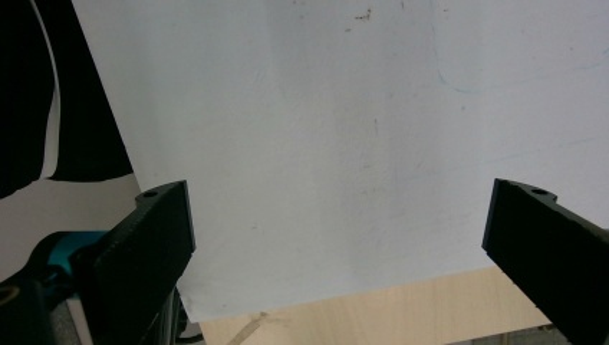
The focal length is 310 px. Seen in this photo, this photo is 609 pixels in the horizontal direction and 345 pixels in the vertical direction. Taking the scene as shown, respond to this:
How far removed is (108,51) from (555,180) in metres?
0.446

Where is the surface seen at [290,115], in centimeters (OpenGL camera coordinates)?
(-1.2, 5.2, -29.0)

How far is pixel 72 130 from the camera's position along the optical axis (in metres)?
0.383

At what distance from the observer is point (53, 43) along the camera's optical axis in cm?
35.1

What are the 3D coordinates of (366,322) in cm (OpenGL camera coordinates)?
(7.7, -18.3, -37.8)

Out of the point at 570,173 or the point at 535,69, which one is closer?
the point at 535,69

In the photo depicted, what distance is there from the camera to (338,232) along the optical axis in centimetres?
32.4

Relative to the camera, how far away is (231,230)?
0.319 metres

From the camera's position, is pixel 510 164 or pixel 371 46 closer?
pixel 371 46

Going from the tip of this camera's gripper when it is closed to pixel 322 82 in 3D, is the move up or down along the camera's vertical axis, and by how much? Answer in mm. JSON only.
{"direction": "up", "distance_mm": 88}

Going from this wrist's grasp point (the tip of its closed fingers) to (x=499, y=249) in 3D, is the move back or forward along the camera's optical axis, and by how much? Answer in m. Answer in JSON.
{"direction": "back", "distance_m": 0.019}

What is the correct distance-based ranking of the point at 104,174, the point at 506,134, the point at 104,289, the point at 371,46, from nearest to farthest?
the point at 104,289 < the point at 371,46 < the point at 506,134 < the point at 104,174

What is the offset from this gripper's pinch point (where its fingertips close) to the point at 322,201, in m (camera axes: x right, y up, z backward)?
(0.010, -0.023, -0.202)

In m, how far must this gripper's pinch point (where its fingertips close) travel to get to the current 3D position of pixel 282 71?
0.195

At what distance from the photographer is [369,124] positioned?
11.61 inches

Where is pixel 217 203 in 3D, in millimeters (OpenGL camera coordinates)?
(-86, -31, -311)

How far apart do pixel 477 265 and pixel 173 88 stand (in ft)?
1.186

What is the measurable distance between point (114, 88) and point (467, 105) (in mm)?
325

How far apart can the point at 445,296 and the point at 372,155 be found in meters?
0.206

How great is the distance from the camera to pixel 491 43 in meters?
0.280

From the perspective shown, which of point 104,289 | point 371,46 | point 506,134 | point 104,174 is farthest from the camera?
point 104,174

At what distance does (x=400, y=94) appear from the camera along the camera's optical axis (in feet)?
0.947

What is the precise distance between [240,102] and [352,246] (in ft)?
0.604

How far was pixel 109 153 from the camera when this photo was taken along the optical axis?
41.3 centimetres

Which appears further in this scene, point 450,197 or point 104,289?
point 450,197

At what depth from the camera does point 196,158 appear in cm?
29.8

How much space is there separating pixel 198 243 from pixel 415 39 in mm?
287
